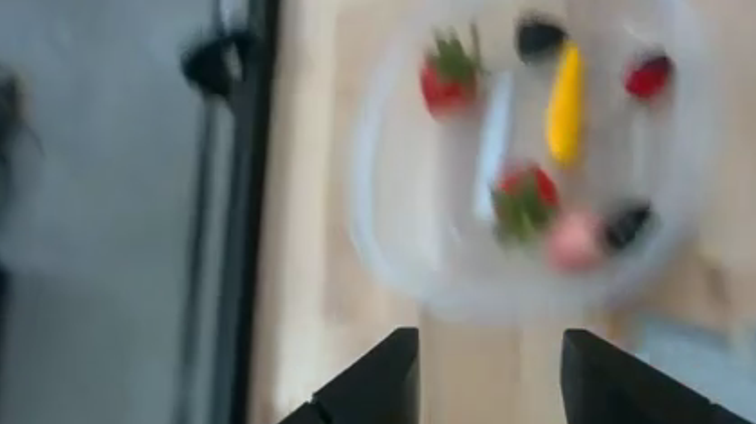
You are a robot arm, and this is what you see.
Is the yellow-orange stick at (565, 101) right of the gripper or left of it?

I'd say right.

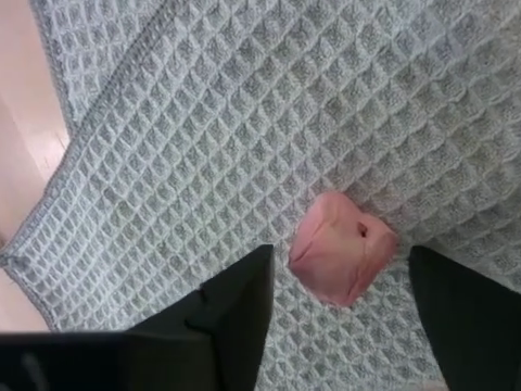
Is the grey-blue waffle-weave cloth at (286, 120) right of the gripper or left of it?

I'd say left.

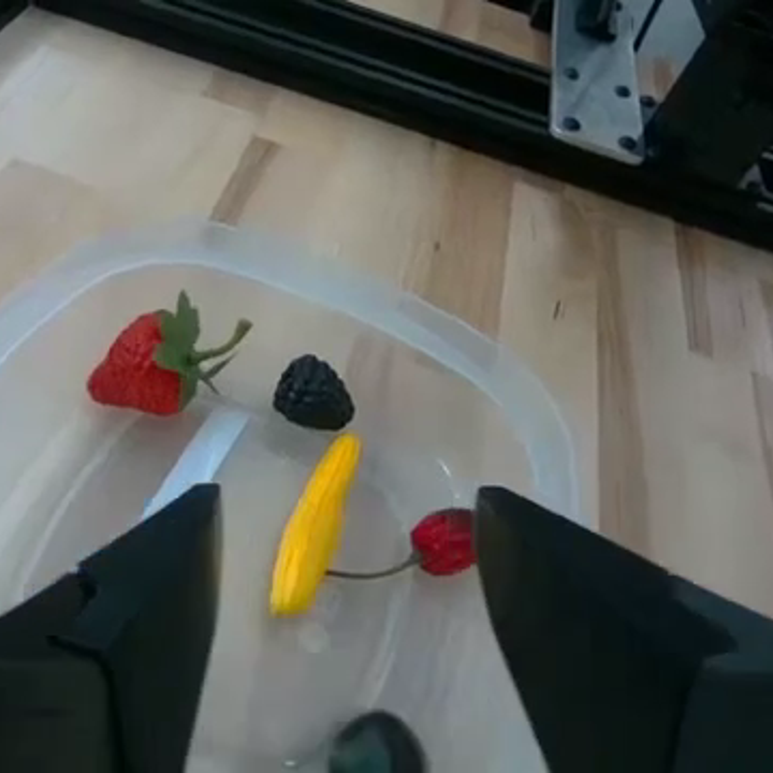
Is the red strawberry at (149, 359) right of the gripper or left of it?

I'd say left.

